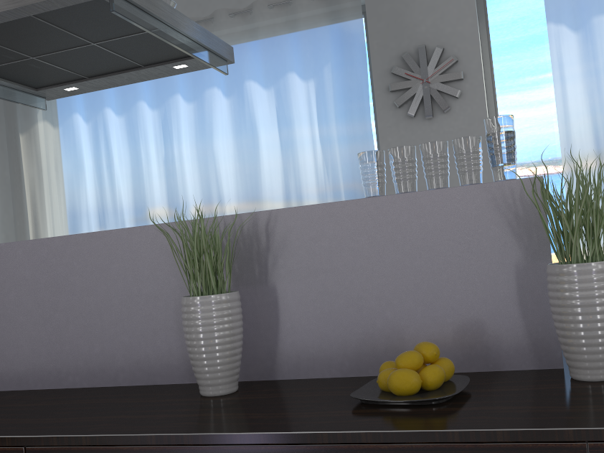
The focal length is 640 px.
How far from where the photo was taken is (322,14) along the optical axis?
4.77 m

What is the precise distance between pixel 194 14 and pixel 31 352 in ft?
12.6

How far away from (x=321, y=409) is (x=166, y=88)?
4.27 m

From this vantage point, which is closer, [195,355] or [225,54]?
[195,355]

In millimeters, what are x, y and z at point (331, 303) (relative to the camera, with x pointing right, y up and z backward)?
(74, -196, -1622)

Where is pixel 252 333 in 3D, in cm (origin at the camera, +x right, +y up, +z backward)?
(-13, -28, -169)

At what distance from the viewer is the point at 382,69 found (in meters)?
4.50

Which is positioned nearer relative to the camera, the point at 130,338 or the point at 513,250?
the point at 513,250

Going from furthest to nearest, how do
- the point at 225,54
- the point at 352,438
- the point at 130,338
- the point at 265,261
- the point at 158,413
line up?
the point at 225,54, the point at 130,338, the point at 265,261, the point at 158,413, the point at 352,438

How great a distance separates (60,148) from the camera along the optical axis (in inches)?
213

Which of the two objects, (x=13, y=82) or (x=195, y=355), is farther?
(x=13, y=82)

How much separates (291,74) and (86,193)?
2024 mm

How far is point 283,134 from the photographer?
15.7 ft

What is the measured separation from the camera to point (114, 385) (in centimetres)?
182

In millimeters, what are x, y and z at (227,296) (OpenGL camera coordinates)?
(-179, -170, -1540)

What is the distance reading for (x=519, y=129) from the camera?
4.47 meters

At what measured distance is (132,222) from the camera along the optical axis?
204 inches

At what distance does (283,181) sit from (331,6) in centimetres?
133

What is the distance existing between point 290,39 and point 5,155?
2.78m

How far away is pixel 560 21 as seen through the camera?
13.8 feet

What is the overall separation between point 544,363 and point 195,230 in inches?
34.6

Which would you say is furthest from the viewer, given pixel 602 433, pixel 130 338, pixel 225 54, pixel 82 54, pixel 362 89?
pixel 362 89

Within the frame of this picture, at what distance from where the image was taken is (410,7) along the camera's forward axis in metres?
4.44
